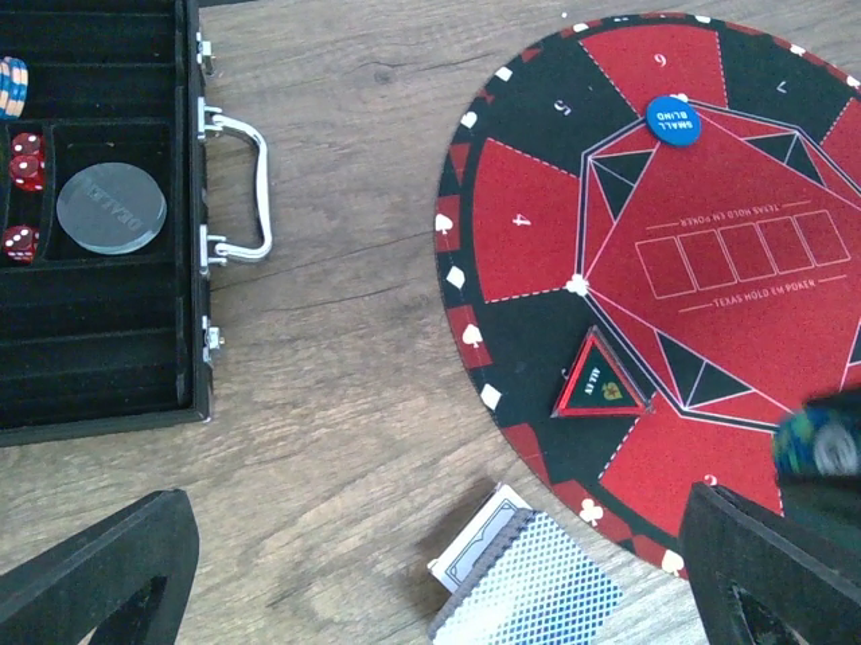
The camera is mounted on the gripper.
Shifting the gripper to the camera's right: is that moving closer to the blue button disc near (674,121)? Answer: yes
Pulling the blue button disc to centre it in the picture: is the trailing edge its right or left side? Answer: right
